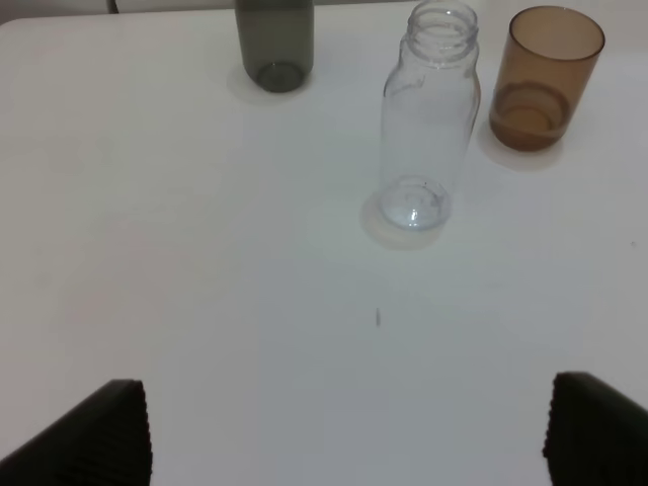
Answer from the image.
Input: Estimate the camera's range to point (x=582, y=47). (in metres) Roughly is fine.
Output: 0.46 m
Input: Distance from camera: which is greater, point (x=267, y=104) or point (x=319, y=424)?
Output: Point (x=267, y=104)
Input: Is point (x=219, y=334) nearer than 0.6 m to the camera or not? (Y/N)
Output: Y
